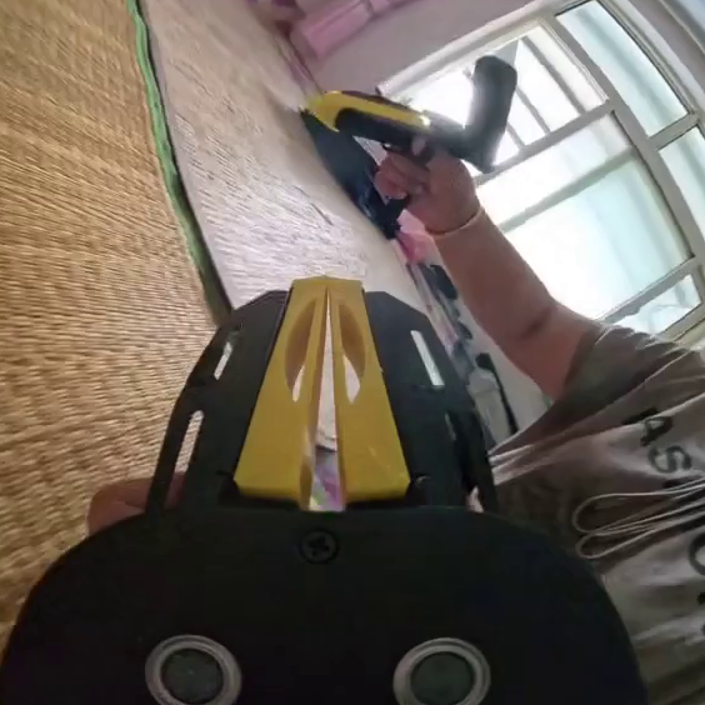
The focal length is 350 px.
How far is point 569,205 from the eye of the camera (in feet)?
7.046

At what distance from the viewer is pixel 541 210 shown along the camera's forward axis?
7.218 ft

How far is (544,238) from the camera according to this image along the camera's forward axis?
7.331 feet

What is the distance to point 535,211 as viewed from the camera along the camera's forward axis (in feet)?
7.255
